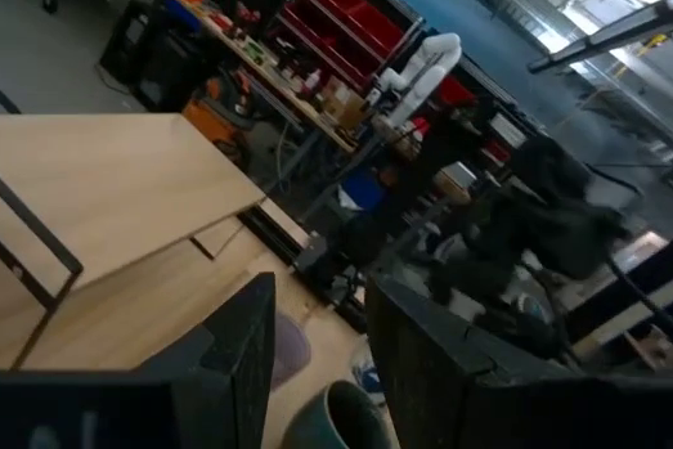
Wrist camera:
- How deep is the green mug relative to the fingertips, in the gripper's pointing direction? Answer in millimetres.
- Approx. 236 millimetres.
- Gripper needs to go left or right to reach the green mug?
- Right.
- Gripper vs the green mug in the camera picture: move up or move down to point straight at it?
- Down.
